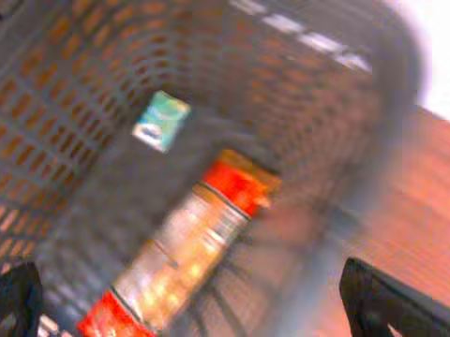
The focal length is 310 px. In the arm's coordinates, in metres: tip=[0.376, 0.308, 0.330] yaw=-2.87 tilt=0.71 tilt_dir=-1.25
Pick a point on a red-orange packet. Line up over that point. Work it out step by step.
Red-orange packet: pixel (192, 244)
Spot straight below the gripper: (200, 255)
Gap right in the image ≈ -0.009 m
Gap up in the image ≈ 0.012 m
Image right, in the arm's axes = (cos(yaw), sin(yaw)) = (cos(-2.87), sin(-2.87)) = (-0.963, -0.268)
Image up, in the arm's axes = (-sin(yaw), cos(yaw)) = (0.268, -0.963)
Move = gap right × image right + gap up × image up = -0.009 × (-0.963, -0.268) + 0.012 × (0.268, -0.963) = (0.012, -0.009) m
Goal = tip + move = (0.376, 0.308) + (0.012, -0.009) = (0.388, 0.299) m
Length of the move = √(0.012² + (-0.009)²) = 0.015 m
Lined up already (within 0.02 m)? 0.015 < 0.02, so yes
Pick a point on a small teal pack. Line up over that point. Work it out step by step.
Small teal pack: pixel (162, 122)
Spot straight below the gripper: (200, 255)
Gap right in the image ≈ -0.053 m
Gap up in the image ≈ 0.178 m
Image right, in the arm's axes = (cos(yaw), sin(yaw)) = (cos(-2.87), sin(-2.87)) = (-0.963, -0.268)
Image up, in the arm's axes = (-sin(yaw), cos(yaw)) = (0.268, -0.963)
Move = gap right × image right + gap up × image up = -0.053 × (-0.963, -0.268) + 0.178 × (0.268, -0.963) = (0.099, -0.157) m
Goal = tip + move = (0.376, 0.308) + (0.099, -0.157) = (0.475, 0.151) m
Length of the move = √(0.099² + (-0.157)²) = 0.186 m
Lined up already (within 0.02 m)? 0.186 ≥ 0.02, so no
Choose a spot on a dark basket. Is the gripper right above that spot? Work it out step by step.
Dark basket: pixel (5, 168)
Spot straight below the gripper: (200, 255)
Gap right in the image ≈ -0.189 m
Gap up in the image ≈ 0.081 m
Image right, in the arm's axes = (cos(yaw), sin(yaw)) = (cos(-2.87), sin(-2.87)) = (-0.963, -0.268)
Image up, in the arm's axes = (-sin(yaw), cos(yaw)) = (0.268, -0.963)
Move = gap right × image right + gap up × image up = -0.189 × (-0.963, -0.268) + 0.081 × (0.268, -0.963) = (0.204, -0.027) m
Goal = tip + move = (0.376, 0.308) + (0.204, -0.027) = (0.580, 0.281) m
Length of the move = √(0.204² + (-0.027)²) = 0.206 m
Lined up (within 0.02 m)? 0.206 ≥ 0.02, so no
